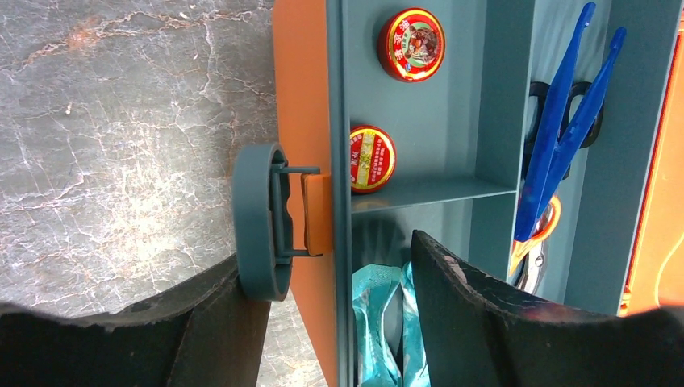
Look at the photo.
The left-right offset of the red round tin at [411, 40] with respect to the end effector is 0.026m right.
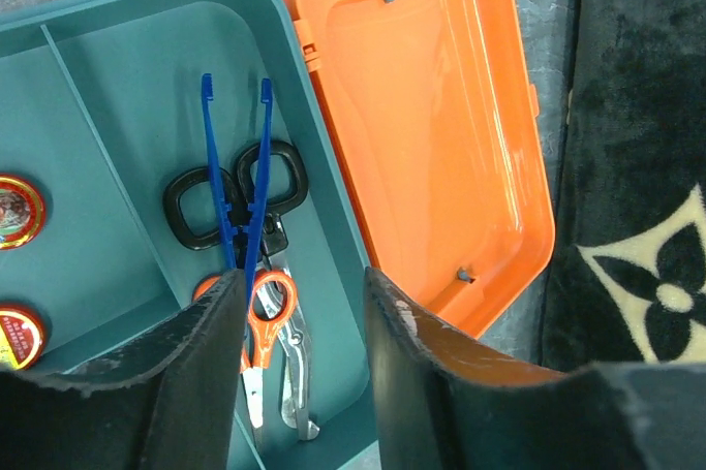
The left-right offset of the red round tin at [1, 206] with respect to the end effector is 0.101m left.
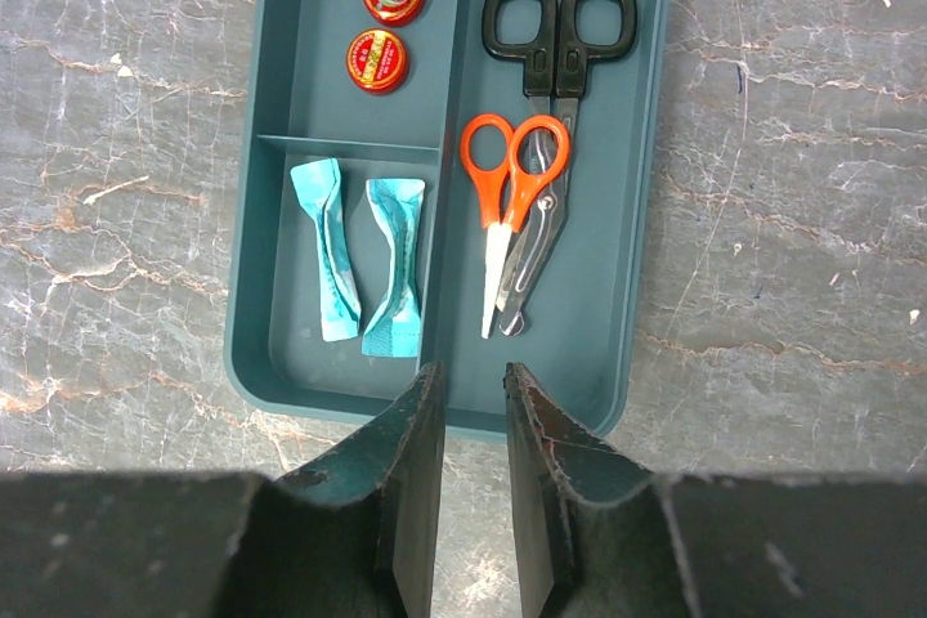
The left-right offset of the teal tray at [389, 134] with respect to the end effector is 0.037m left.
